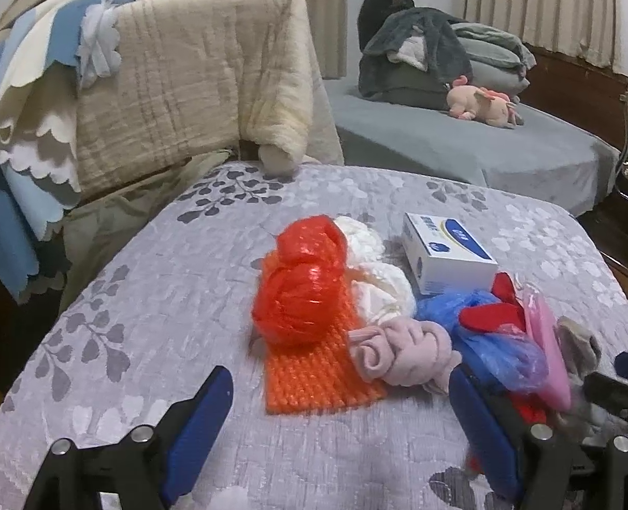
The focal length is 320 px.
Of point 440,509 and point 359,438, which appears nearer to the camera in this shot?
point 440,509

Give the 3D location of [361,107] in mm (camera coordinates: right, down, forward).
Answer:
(171, -564, 1110)

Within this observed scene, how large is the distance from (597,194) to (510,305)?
5.848 feet

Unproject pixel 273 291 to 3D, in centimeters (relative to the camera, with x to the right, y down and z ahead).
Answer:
(-2.3, 2.1, 18.3)

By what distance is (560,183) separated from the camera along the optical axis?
877mm

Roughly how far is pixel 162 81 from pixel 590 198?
178.5cm

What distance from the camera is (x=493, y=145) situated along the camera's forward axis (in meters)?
0.77

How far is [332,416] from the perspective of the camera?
167mm

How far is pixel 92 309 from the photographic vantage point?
236mm

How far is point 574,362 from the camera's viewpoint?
0.14 meters

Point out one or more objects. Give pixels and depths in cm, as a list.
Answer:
- red bag (302,291): 18.1 cm
- bedspread (134,302): 24.4 cm

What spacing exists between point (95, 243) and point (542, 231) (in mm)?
1624

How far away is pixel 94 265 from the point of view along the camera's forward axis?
1128mm

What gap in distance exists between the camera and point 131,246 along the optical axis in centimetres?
31.2

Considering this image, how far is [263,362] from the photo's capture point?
0.20 meters

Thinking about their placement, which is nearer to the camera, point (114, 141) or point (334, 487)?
point (334, 487)

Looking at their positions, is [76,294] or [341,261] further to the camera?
[76,294]

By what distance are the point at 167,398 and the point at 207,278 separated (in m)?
0.12
